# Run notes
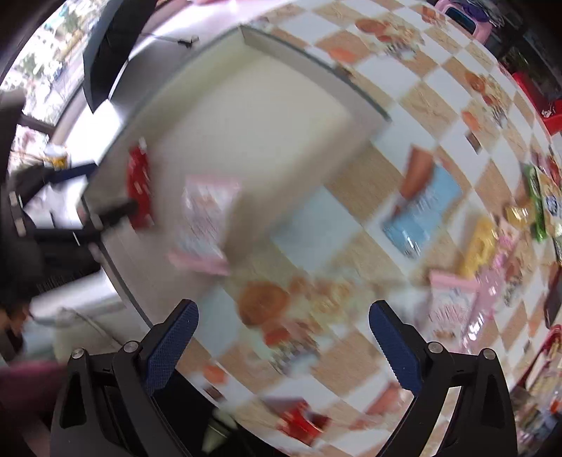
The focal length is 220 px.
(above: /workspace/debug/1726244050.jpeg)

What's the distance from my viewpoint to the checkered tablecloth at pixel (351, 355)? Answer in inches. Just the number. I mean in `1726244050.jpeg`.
6.4

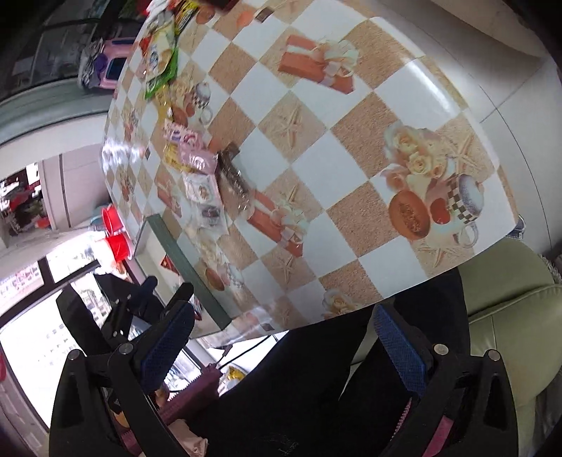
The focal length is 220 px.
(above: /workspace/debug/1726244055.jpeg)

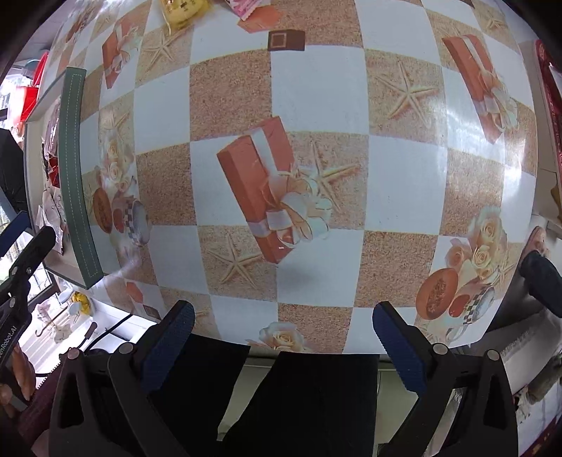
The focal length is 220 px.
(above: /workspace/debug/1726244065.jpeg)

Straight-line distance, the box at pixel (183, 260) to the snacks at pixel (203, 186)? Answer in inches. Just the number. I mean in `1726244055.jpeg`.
7.9

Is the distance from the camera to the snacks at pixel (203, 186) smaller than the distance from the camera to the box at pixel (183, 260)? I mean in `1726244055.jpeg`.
yep

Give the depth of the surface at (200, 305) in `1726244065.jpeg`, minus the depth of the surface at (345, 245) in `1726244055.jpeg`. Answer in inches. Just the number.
-1.8

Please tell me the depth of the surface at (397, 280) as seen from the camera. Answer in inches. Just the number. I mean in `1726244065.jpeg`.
6.0

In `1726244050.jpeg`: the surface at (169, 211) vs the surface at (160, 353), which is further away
surface at (169, 211)

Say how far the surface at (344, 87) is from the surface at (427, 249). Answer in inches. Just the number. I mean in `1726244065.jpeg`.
5.1

